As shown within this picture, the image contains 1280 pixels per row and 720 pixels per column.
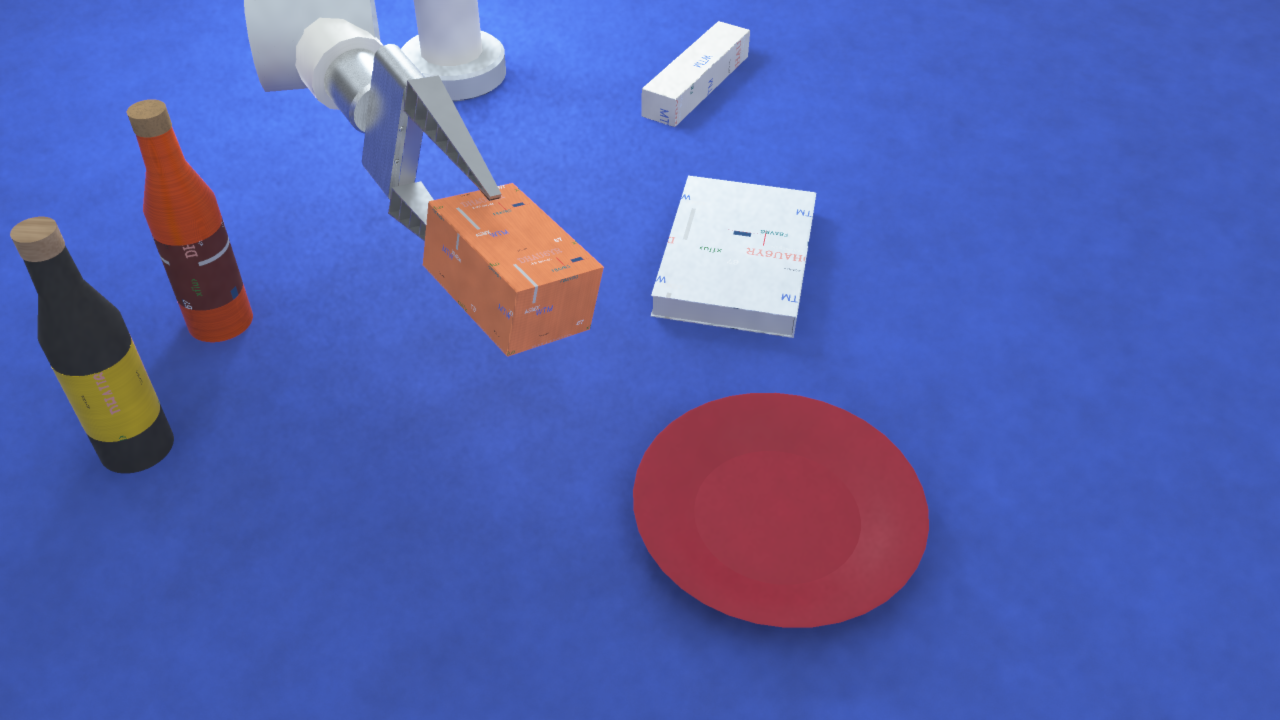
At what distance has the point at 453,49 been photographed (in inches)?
50.88

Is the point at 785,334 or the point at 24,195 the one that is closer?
the point at 785,334

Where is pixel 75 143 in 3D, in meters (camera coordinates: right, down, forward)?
(-0.653, -0.251, 1.237)

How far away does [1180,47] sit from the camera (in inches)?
56.71

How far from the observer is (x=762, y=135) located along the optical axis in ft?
4.169

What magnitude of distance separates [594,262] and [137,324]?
49.0 centimetres

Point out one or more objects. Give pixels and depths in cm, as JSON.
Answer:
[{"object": "box", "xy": [695, 74], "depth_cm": 129.4}]

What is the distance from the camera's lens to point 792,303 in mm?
1014

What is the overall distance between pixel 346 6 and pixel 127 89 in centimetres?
52.8

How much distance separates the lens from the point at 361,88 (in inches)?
36.09

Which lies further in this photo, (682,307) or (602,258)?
(602,258)

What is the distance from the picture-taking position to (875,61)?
1.401 meters

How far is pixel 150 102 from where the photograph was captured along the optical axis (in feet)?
2.856

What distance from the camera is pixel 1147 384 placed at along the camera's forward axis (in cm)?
98.2

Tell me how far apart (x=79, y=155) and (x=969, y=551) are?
1.048 metres

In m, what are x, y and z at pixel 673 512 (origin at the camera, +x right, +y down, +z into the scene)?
(0.027, 0.122, 0.857)

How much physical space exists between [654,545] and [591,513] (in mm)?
72
